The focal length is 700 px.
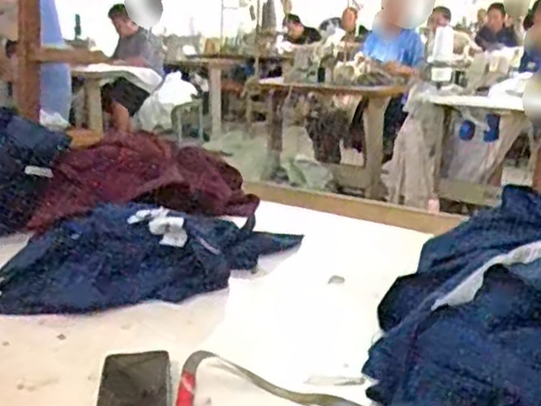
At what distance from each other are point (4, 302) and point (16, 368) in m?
0.198

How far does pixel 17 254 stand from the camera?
3.692 feet

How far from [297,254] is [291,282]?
0.381 ft

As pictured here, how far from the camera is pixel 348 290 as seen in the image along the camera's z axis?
3.594ft

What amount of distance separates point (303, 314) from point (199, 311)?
0.498 feet

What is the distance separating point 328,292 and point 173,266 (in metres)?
0.244

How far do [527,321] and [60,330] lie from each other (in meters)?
0.592

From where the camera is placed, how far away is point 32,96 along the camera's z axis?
203.4 cm

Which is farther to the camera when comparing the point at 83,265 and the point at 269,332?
the point at 83,265

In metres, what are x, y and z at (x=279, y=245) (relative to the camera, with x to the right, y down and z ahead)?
(0.016, 0.074, 1.196)

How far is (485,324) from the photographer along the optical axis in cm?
70.8

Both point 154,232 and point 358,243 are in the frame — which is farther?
point 358,243

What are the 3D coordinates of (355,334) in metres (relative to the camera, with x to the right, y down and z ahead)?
(0.118, 0.183, 0.962)

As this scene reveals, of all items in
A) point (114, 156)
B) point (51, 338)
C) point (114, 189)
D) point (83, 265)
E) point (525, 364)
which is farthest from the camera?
point (114, 156)

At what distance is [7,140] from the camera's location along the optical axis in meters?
1.303

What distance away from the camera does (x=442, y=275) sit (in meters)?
0.860

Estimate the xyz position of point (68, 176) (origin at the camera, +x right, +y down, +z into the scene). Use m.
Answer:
(-0.357, -0.047, 1.244)

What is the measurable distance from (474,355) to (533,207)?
1.088 ft

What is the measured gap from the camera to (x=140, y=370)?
0.800 m

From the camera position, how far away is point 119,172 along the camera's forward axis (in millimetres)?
1259

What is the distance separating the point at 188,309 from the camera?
1002 mm

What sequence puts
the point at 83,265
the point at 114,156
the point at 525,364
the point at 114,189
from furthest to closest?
the point at 114,156 > the point at 114,189 > the point at 83,265 > the point at 525,364

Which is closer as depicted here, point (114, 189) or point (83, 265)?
point (83, 265)
